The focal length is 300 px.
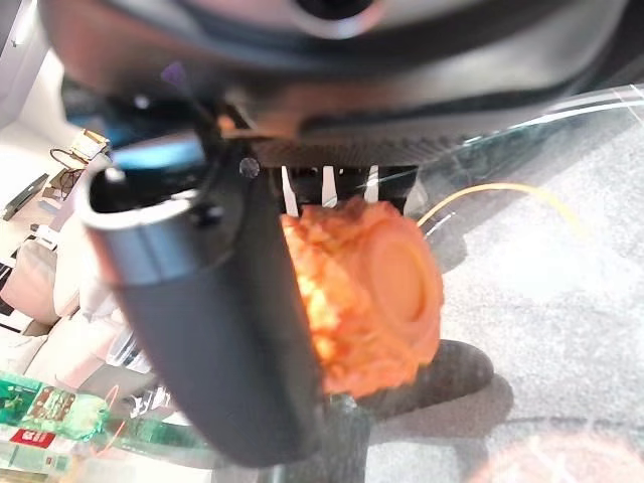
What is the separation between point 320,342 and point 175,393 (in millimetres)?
42

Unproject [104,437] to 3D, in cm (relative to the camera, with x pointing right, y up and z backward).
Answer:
(-29.2, -25.6, -41.3)

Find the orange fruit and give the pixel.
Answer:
(364, 298)

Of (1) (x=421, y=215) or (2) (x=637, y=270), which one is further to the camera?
(1) (x=421, y=215)

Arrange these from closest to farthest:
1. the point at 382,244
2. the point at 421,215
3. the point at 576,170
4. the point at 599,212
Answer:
the point at 382,244 < the point at 599,212 < the point at 576,170 < the point at 421,215

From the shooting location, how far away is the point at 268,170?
0.206ft

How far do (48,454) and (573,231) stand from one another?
585mm

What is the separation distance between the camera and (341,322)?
94 mm

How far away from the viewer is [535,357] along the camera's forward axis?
0.149 metres

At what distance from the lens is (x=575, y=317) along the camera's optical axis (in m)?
0.146

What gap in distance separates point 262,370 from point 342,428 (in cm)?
17.4

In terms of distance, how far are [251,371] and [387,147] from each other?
6.1cm

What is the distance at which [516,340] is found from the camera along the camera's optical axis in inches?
6.26

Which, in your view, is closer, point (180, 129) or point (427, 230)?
point (180, 129)

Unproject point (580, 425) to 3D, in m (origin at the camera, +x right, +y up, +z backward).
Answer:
(0.108, -0.073, -0.125)

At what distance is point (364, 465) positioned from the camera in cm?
18.4

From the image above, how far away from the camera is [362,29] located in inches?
1.59

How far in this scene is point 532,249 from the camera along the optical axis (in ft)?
0.583
